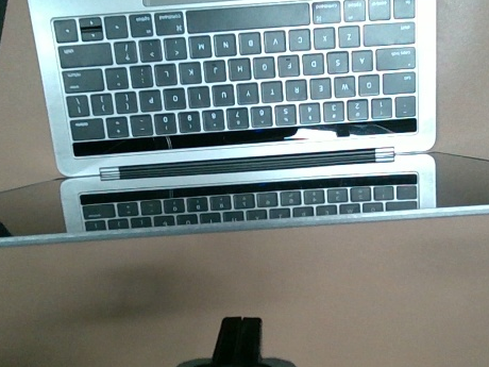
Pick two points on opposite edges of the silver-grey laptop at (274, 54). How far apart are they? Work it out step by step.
True size ≈ 30.3 cm
Opposite edges: (38, 54), (435, 54)
Size in pixels = 435 − 38 = 397 px
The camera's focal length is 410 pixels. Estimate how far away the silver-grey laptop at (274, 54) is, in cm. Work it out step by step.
Distance from the camera = focal length × true size / size in pixels = 410 × 30.3 / 397 = 31.3 cm
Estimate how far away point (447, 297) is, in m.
0.36
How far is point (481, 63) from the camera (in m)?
0.32
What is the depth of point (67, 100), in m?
0.32
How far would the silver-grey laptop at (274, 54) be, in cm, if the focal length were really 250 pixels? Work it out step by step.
Distance from the camera = focal length × true size / size in pixels = 250 × 30.3 / 397 = 19.1 cm
